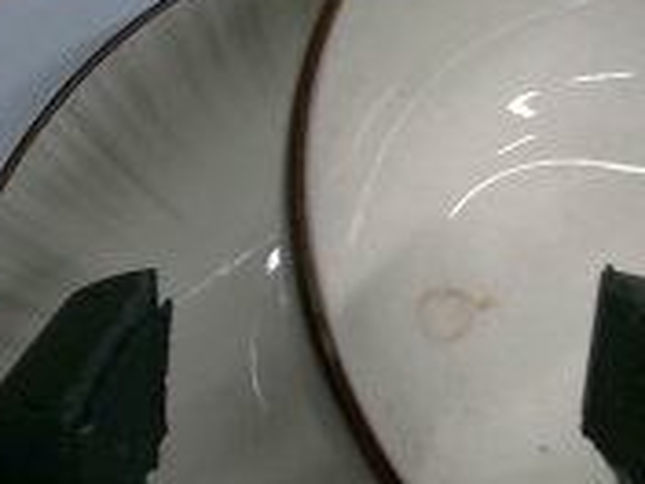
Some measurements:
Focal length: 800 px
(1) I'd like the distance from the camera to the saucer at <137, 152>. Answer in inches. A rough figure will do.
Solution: 5 in
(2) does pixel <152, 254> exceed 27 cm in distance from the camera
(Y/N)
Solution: N
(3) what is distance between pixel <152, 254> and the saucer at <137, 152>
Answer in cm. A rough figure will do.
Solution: 2 cm
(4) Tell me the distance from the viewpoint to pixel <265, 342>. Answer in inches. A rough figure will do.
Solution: 6 in
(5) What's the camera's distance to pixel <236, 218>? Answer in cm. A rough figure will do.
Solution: 15 cm
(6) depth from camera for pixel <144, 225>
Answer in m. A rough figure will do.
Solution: 0.14 m
